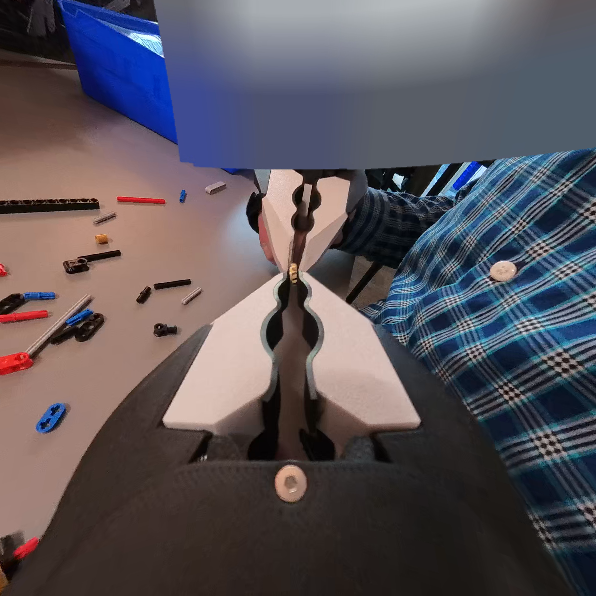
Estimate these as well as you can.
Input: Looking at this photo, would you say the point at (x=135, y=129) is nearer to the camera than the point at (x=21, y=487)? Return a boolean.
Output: false
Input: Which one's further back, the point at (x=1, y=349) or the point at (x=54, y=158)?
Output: the point at (x=54, y=158)
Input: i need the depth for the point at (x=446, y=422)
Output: 0.064 metres
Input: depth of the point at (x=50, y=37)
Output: 0.432 metres
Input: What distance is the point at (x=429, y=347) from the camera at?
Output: 0.159 metres
